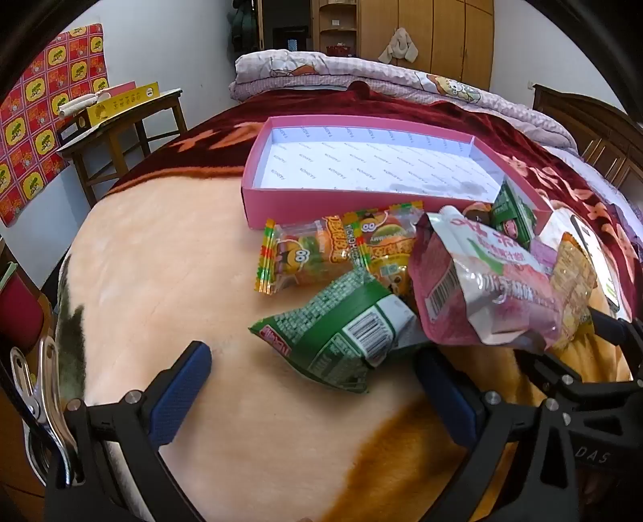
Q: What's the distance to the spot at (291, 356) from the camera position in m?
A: 0.089 meters
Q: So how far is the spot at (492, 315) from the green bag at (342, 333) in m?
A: 0.052 meters
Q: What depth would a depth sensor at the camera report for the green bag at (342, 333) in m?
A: 0.080 meters
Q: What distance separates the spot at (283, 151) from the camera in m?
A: 0.242 meters
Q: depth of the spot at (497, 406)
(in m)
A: 0.055 meters
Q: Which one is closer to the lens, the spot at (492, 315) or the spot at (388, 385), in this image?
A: the spot at (492, 315)
